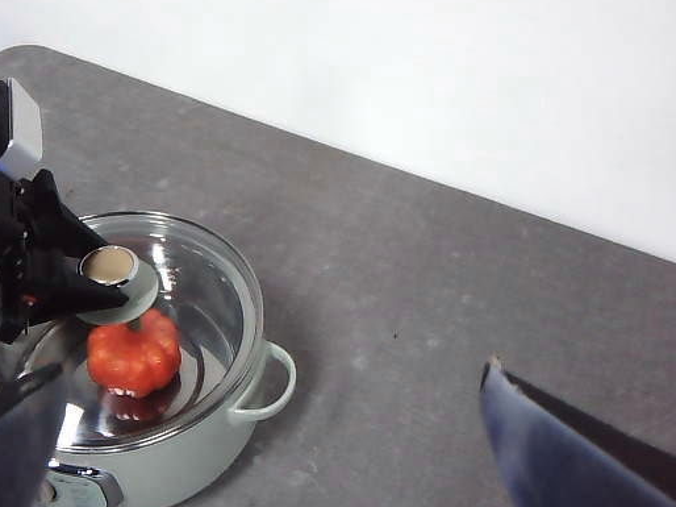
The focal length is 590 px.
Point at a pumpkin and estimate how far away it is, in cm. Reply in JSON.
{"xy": [136, 354], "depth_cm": 49.3}
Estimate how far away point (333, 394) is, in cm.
60.2
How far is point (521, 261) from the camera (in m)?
0.747
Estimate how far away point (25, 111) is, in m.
0.352
